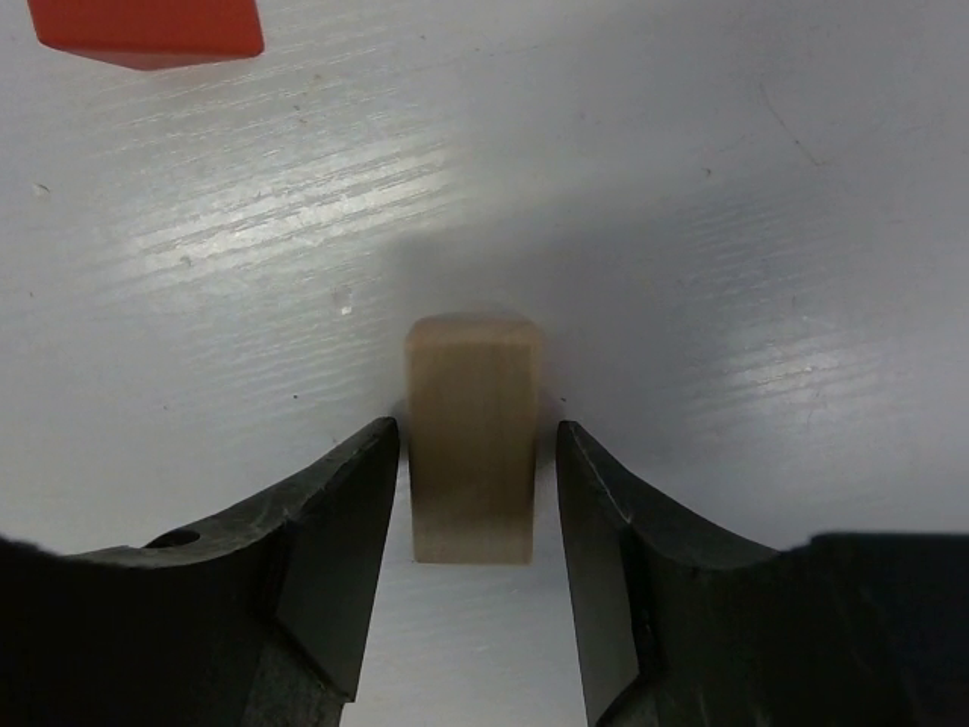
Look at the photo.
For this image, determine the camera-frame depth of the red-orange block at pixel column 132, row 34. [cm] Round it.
11 cm
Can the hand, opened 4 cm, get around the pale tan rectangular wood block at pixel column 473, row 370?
yes
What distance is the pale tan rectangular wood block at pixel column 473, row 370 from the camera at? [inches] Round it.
5 in
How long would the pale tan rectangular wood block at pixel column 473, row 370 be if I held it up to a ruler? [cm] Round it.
6 cm
